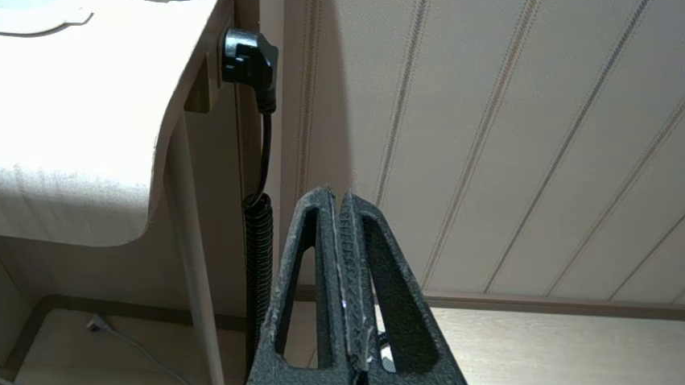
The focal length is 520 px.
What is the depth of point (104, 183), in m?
0.211
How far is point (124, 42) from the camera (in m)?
0.268
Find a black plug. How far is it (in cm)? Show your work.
Pixel: (249, 51)
Endpoints: (222, 69), (275, 72)
Span in pixels = √((275 - 222)² + (72 - 69)²) = 53 px
Real span ≈ 3.3 cm
Depth = focal length × real span / span in pixels = 520 × 3.3 / 53 = 32.4 cm
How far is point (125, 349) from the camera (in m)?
0.940
